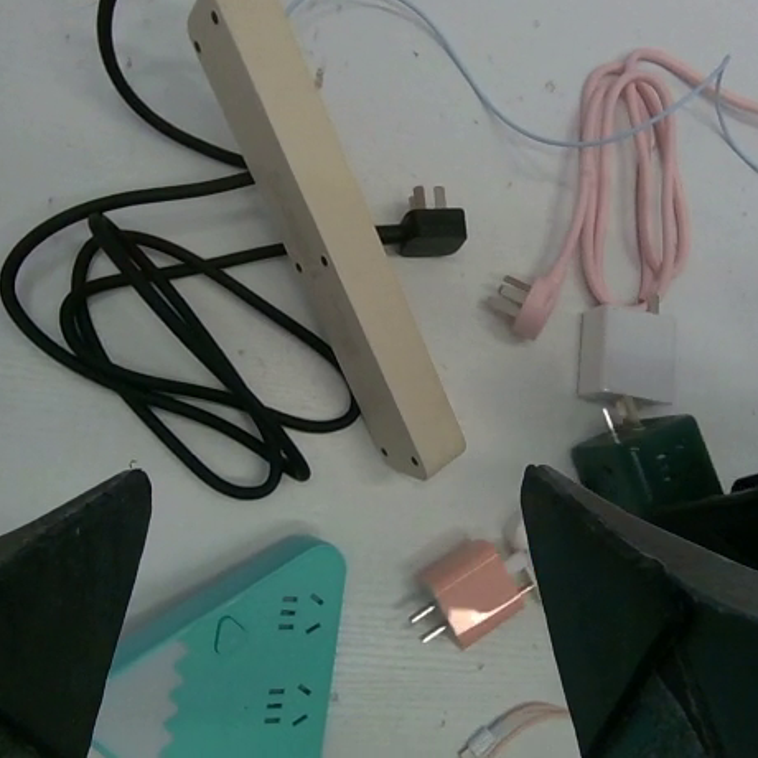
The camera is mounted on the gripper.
Suppose the camera faces due south. Is the teal triangular socket at (231, 661) on the west or east side of the pink adapter at (475, 590)?
east
If you traced a finger across the picture starting from its left side, would it hit the teal triangular socket at (231, 661) after the pink adapter at (475, 590)?
no
Scrolling through this picture from its upper end, which of the beige power strip at (330, 247) or the teal triangular socket at (231, 661) do you come across first?
the beige power strip
Which of the beige power strip at (330, 247) or the teal triangular socket at (231, 661) would a wiper moving downward from the image's top border reach sooner?
the beige power strip
